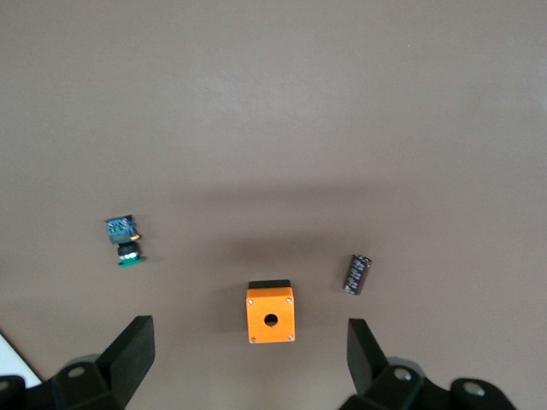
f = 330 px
<question>The green-capped switch seen at column 124, row 240 to the orange box seen at column 269, row 314, how far? A rough figure will do. Use a full sentence.</question>
<answer>As the crow flies, the green-capped switch seen at column 124, row 240 to the orange box seen at column 269, row 314 is 255 mm.</answer>
<question>Range to the orange box seen at column 269, row 314? A rough figure will do. Use a full sentence.</question>
<answer>The distance between the camera and the orange box seen at column 269, row 314 comes out to 520 mm.</answer>
<question>What is the depth value of the small dark cylinder seen at column 358, row 274? A rough figure will do. Use a full sentence.</question>
<answer>From the viewpoint of this photo, the small dark cylinder seen at column 358, row 274 is 538 mm away.</answer>
<question>Length of the straight line joining the small dark cylinder seen at column 358, row 274 and the surface at column 305, row 19? A rough figure will do. Use a full sentence.</question>
<answer>In the real scene, the small dark cylinder seen at column 358, row 274 and the surface at column 305, row 19 are separated by 400 mm, point to point.</answer>
<question>Estimate the distance between the camera and the green-capped switch seen at column 124, row 240. A rough figure will do. Use a full sentence.</question>
<answer>Measured from the camera, the green-capped switch seen at column 124, row 240 is 512 mm away.</answer>
